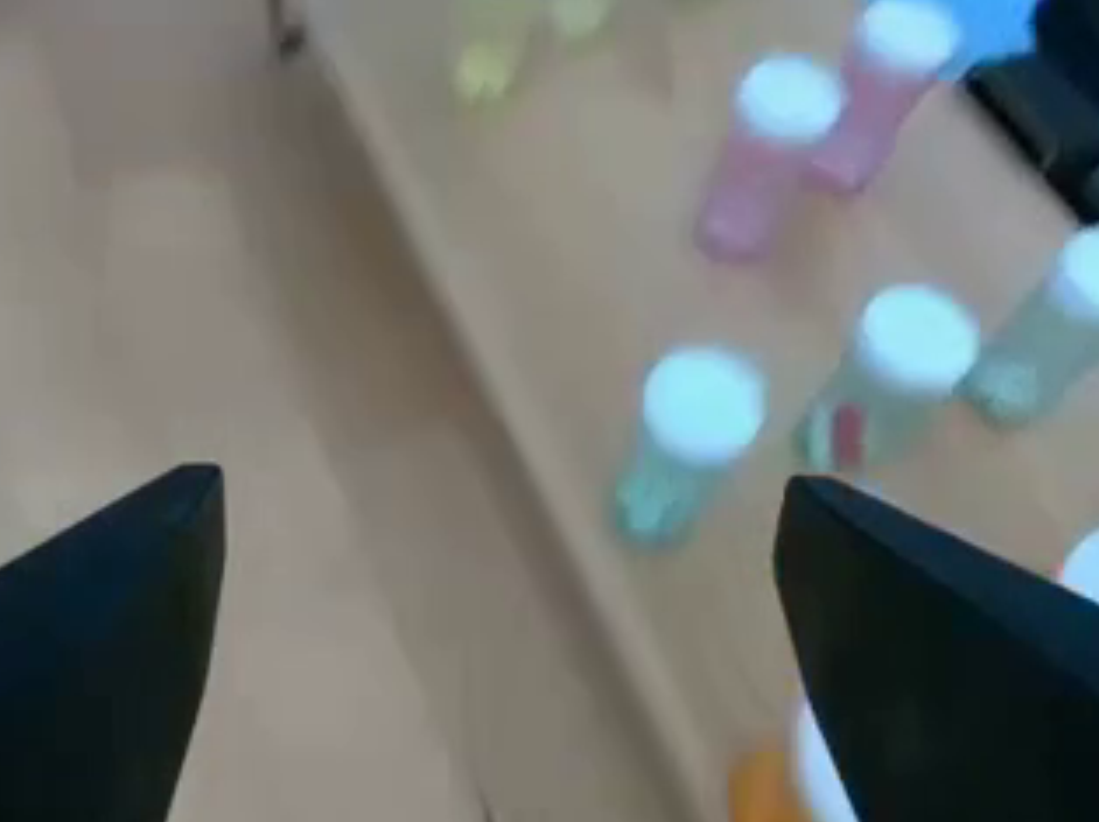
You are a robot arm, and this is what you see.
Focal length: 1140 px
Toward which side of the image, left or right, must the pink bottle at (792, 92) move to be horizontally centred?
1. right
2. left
2
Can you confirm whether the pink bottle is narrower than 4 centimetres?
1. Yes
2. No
1
